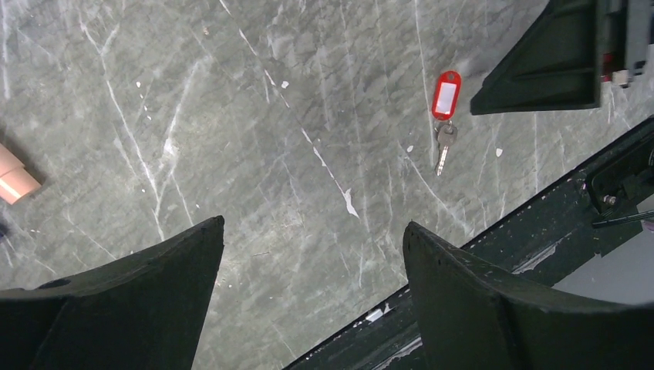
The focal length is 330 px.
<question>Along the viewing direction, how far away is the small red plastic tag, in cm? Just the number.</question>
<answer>33</answer>
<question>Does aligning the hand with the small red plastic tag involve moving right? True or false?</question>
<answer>True</answer>
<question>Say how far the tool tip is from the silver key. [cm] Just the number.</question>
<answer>26</answer>
